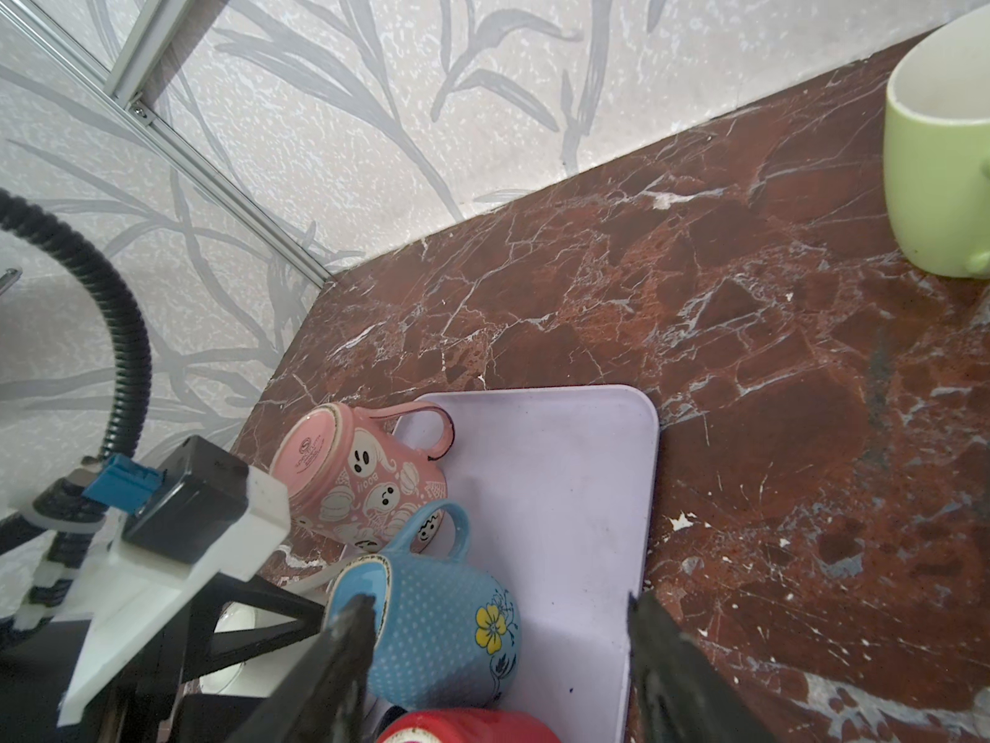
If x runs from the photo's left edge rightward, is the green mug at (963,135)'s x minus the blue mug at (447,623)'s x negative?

no

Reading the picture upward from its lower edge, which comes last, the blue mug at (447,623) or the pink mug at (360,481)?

the pink mug

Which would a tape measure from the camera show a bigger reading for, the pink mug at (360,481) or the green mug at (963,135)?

the pink mug

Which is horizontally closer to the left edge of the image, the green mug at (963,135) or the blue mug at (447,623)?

the blue mug

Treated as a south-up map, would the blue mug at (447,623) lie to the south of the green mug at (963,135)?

no

